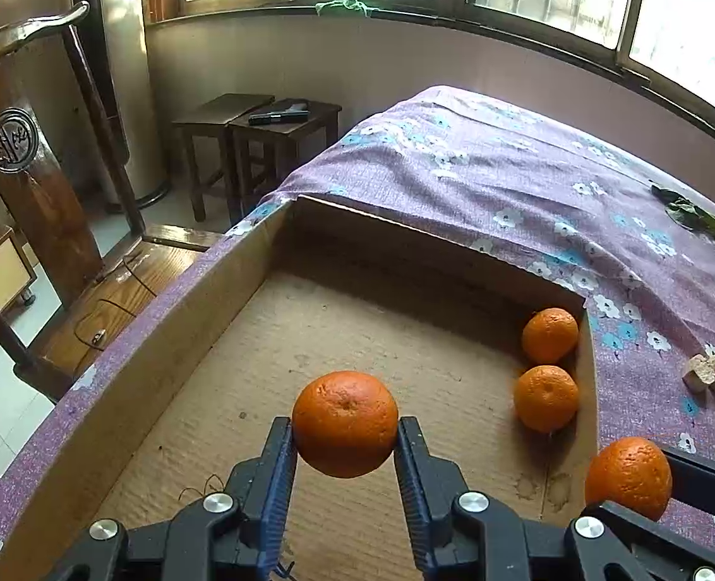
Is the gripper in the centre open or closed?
It is partly open, with its fingers closed around an object.
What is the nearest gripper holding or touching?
An orange citrus fruit
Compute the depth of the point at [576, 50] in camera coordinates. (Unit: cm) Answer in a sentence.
The camera is 100 cm from the point at [576, 50].
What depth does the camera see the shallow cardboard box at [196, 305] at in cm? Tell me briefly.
Around 18 cm.
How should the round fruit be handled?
Grip it gently around its sides so the skin isn't bruised or split.
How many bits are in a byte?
Eight
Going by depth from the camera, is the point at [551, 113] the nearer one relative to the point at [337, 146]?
nope
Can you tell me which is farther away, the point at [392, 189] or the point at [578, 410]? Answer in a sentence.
That would be the point at [392, 189].
